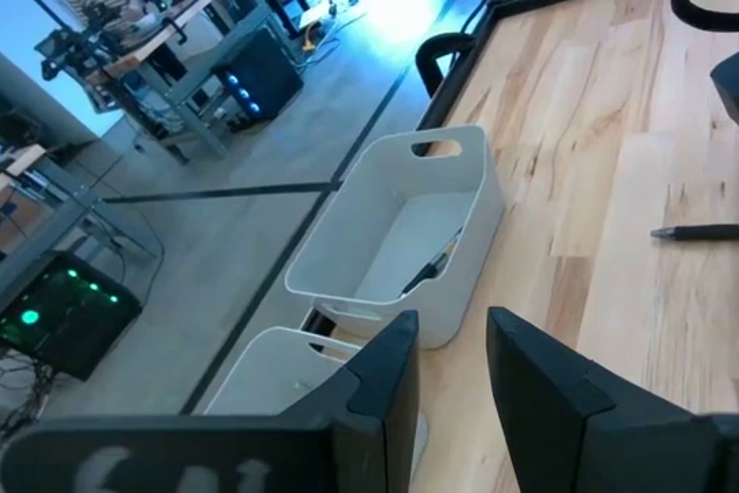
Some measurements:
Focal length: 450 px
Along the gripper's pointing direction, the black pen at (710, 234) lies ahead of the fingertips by 21 centimeters.
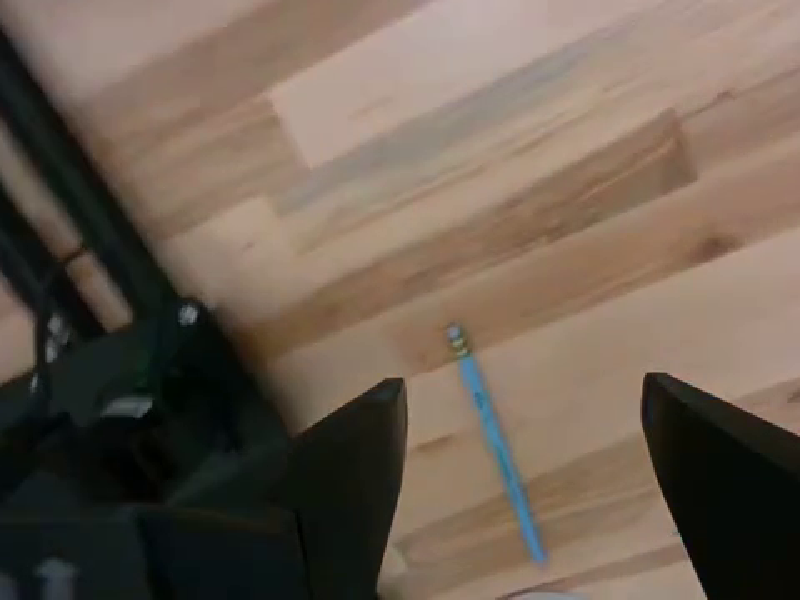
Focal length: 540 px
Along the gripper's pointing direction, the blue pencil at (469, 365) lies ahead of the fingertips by 19 centimeters.
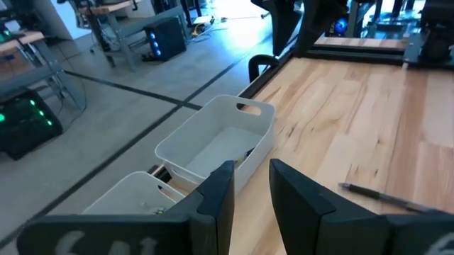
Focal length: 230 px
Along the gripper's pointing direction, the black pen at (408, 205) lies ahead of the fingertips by 16 centimeters.
